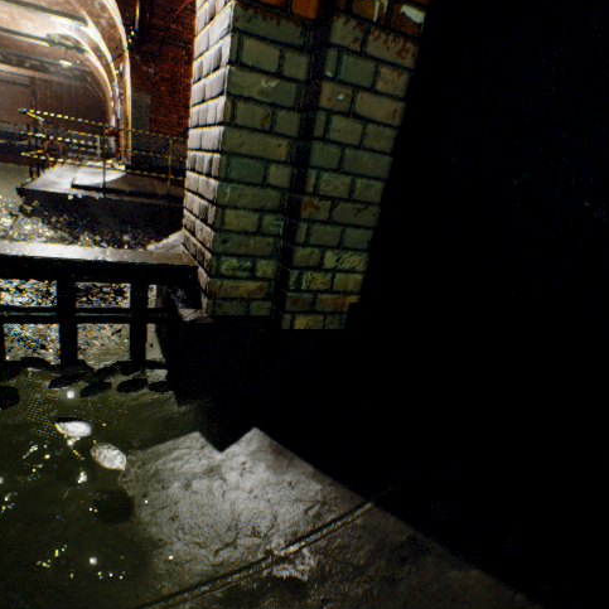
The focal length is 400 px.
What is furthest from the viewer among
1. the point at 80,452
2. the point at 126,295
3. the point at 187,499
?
the point at 126,295

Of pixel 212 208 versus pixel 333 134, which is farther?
pixel 212 208

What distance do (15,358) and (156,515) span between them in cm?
158

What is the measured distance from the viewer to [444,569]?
3.07ft

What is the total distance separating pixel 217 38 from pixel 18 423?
1664 millimetres

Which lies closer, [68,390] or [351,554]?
[351,554]

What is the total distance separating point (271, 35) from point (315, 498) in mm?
1546

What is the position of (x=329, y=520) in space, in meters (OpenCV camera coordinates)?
(0.07, 0.62, 1.11)

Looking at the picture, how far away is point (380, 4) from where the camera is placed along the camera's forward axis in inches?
57.0

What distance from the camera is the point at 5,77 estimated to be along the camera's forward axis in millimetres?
30954

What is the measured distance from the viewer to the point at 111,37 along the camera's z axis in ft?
42.2

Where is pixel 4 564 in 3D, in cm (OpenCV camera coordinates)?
(-79, 68, 96)

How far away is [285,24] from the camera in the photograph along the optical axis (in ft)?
4.87

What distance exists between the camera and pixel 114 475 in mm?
1299

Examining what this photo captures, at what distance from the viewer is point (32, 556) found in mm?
989

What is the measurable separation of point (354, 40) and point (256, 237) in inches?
29.3

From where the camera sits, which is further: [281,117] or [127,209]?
[127,209]

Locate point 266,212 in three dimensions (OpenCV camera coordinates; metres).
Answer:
(-0.16, -0.37, 1.67)

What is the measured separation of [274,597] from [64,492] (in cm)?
75

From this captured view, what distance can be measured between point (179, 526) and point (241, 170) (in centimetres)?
125

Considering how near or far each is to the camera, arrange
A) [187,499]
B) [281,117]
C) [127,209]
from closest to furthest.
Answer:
[187,499] < [281,117] < [127,209]

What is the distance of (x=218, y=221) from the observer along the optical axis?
160 cm

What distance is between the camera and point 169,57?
32.3ft
